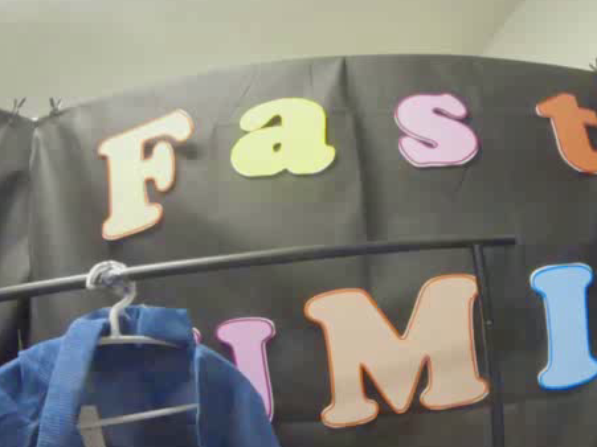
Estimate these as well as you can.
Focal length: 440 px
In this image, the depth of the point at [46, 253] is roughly 971mm.
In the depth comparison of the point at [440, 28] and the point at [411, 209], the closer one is the point at [411, 209].
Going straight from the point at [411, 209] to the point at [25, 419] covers 808mm.
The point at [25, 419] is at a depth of 302mm.
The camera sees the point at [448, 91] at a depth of 1015mm.
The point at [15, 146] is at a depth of 1021mm.
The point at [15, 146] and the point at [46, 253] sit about 398mm from each other.
